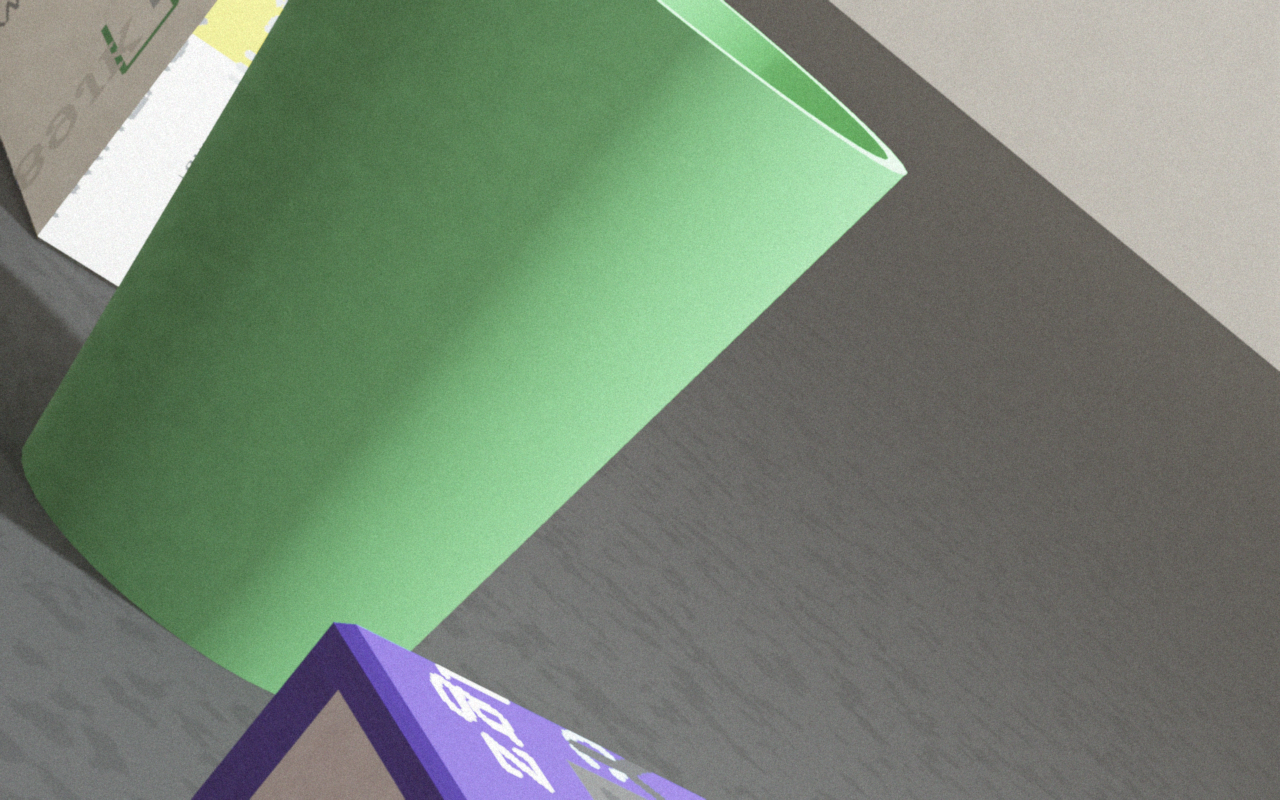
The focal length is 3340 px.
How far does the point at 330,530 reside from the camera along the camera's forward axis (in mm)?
413

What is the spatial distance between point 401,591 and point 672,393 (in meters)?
0.04

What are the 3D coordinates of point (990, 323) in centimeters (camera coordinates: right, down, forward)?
(16.0, -3.5, 152.3)

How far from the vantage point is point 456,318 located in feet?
1.32

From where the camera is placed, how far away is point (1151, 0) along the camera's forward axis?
3.11 meters

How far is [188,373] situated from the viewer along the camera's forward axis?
41.2 cm

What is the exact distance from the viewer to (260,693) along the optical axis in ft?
1.38

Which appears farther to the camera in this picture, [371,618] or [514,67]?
[371,618]

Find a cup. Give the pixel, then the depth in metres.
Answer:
(430, 302), 0.402 metres

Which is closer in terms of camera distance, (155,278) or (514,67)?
(514,67)

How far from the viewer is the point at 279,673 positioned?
16.64 inches

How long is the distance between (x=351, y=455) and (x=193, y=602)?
0.093 ft

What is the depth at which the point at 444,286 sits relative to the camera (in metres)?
0.40

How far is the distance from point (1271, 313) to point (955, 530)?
2.23 m

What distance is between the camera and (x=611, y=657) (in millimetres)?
555

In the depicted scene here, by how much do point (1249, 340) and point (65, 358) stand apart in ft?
8.86

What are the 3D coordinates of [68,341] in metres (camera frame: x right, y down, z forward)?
(-0.084, -0.009, 0.494)
